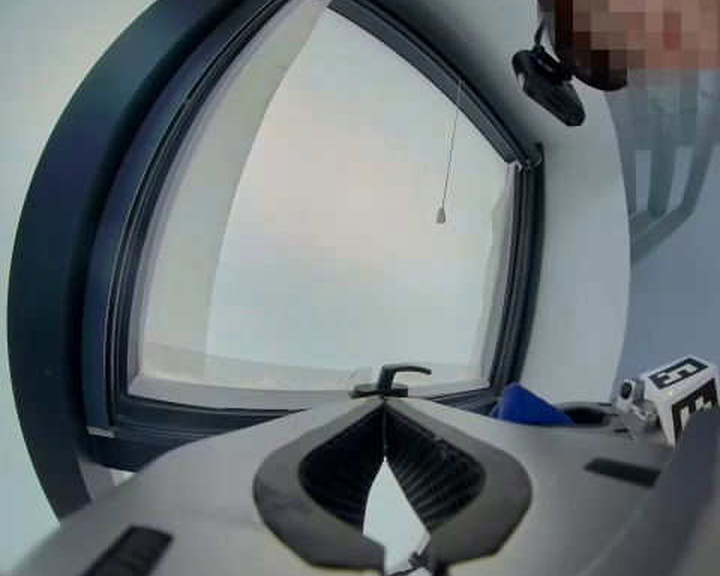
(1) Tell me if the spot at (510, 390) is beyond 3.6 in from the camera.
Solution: Yes
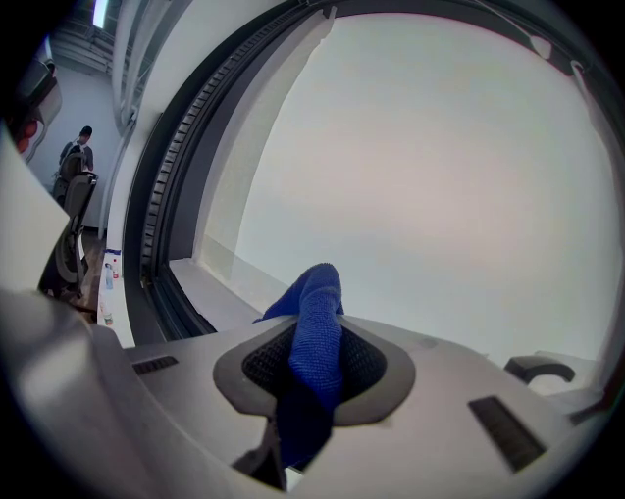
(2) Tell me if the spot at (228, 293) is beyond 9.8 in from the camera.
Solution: No
